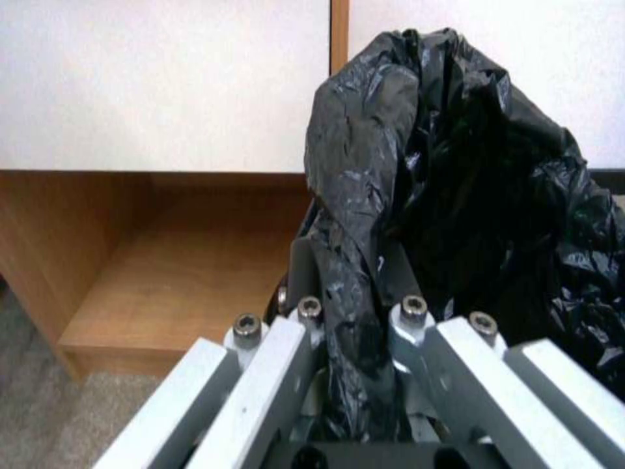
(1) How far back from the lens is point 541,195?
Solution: That's 17.1 centimetres.
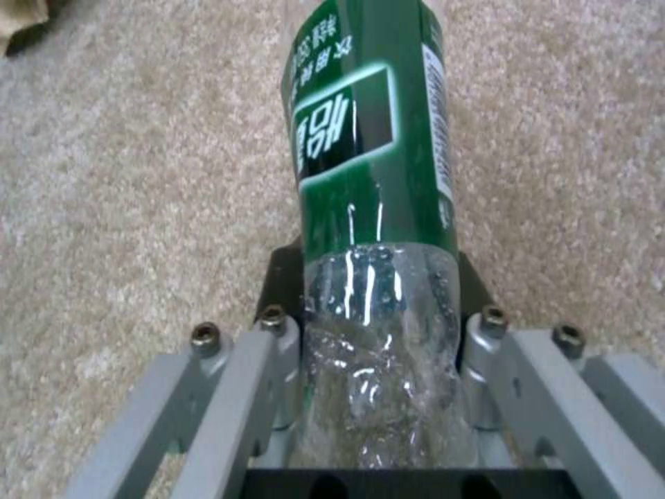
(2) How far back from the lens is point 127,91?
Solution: That's 18.7 centimetres.
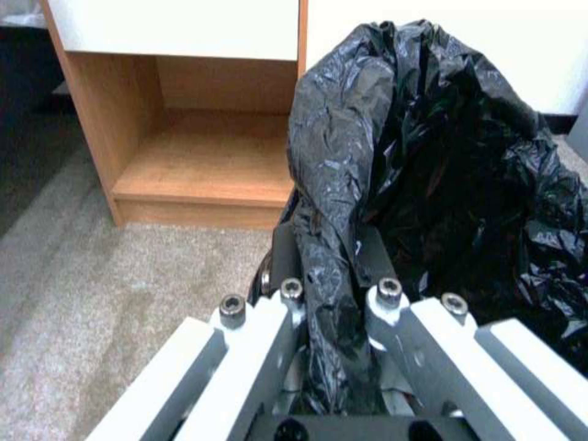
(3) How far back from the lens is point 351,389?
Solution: That's 8.7 centimetres.
